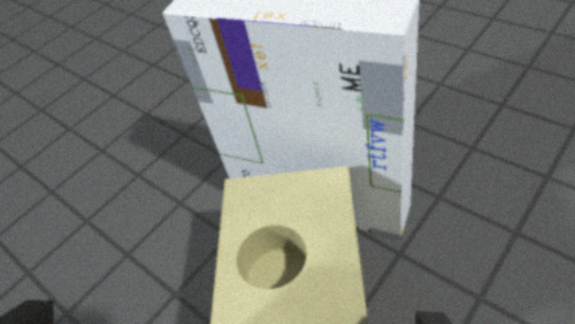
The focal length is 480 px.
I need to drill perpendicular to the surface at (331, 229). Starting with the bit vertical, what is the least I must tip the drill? About 0°
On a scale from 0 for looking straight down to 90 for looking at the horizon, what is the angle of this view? About 41°
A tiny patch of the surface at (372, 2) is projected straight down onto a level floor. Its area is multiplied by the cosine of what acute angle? About 0°
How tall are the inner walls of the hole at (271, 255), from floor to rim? About 17mm
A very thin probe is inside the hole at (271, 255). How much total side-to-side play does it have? About 24mm
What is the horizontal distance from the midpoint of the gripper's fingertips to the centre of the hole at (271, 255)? About 38mm
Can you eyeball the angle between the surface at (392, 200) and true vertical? About 0°
